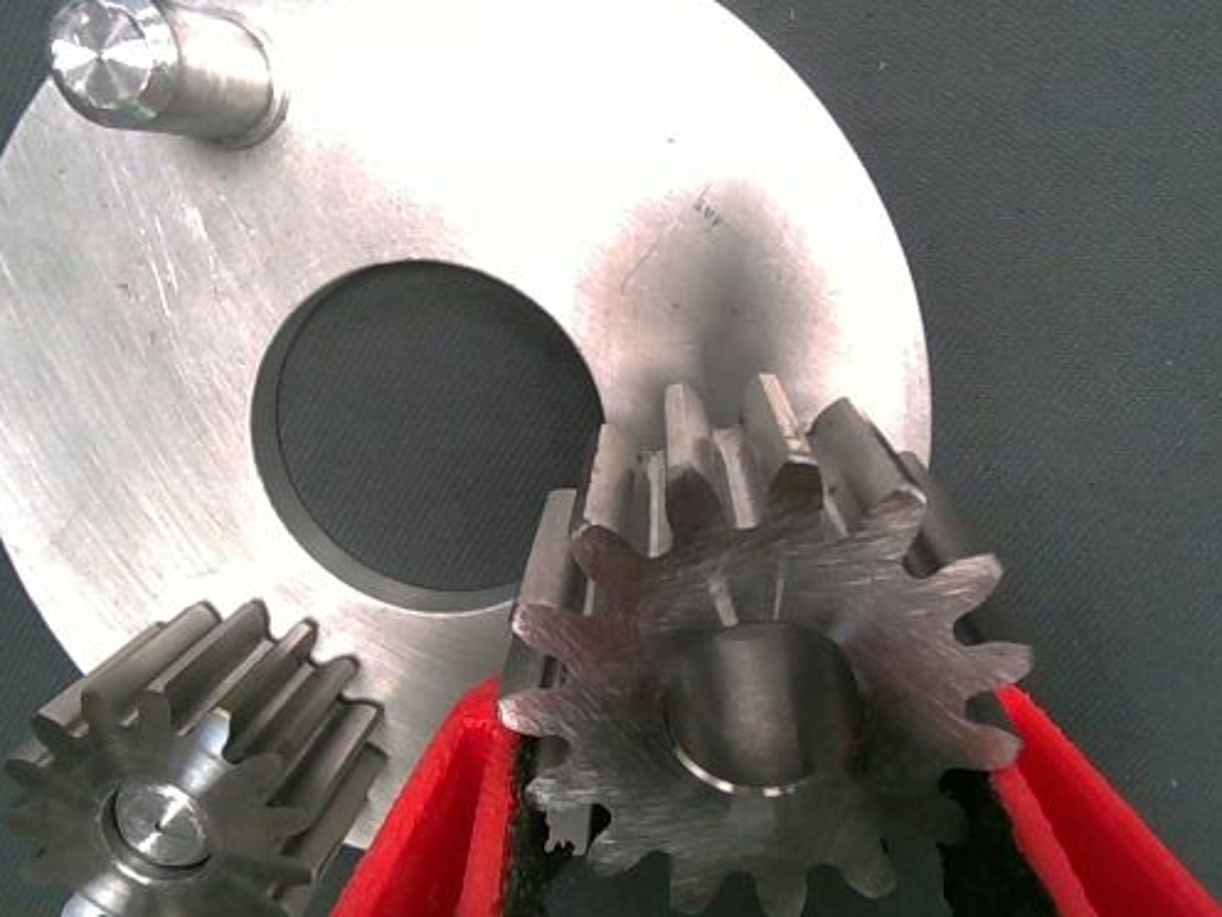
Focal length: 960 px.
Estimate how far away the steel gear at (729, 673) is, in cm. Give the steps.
Physical size: about 3.8 cm
Opposite edges: (565, 812), (925, 510)
Size in pixels = sqrt((925 - 565)^2 + (812 - 510)^2) = 470 px
Depth = focal length * physical size / size in pixels = 960 * 3.8 / 470 = 7.8 cm
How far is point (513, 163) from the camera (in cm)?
12.2
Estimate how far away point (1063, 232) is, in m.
0.126
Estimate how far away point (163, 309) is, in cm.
13.0
